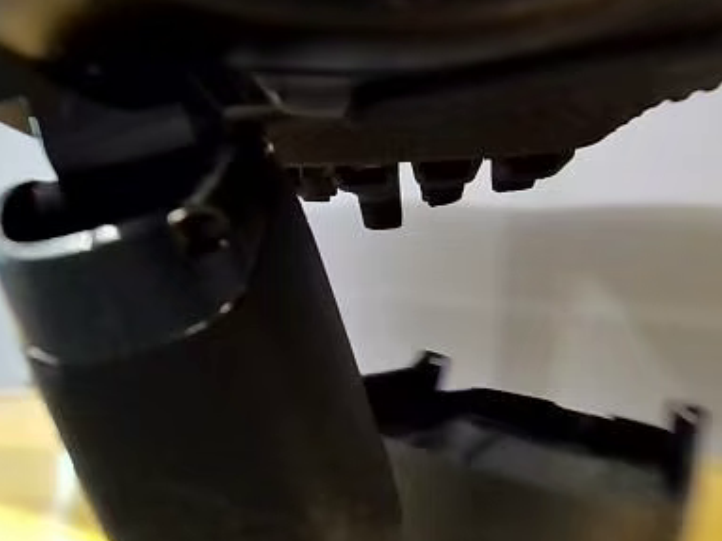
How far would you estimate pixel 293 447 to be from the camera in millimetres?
60

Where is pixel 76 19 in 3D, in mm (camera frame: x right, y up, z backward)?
(-26, 23, -54)

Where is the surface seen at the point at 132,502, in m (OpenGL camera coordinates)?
(-0.024, -0.024, -0.059)

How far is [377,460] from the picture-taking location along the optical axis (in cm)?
7.0

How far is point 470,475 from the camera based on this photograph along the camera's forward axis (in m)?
0.175

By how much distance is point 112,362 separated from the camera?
2.09 inches

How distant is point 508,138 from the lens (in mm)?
73

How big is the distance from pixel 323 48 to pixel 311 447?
0.133 feet

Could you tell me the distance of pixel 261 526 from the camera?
0.198 ft

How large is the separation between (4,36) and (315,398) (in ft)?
0.153

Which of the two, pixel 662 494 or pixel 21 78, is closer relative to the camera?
pixel 21 78

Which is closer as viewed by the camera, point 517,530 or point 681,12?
point 681,12

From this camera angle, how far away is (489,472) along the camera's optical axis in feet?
0.582

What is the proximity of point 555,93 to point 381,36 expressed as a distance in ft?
0.068

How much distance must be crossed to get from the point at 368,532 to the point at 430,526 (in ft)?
0.367

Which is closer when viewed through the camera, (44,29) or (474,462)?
(44,29)

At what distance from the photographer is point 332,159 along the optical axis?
0.255ft

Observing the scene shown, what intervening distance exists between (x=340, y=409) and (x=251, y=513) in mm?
14

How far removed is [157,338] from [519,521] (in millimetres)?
150

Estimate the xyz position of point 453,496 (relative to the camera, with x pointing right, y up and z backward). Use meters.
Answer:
(0.029, -0.070, -0.171)

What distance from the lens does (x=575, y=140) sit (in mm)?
74
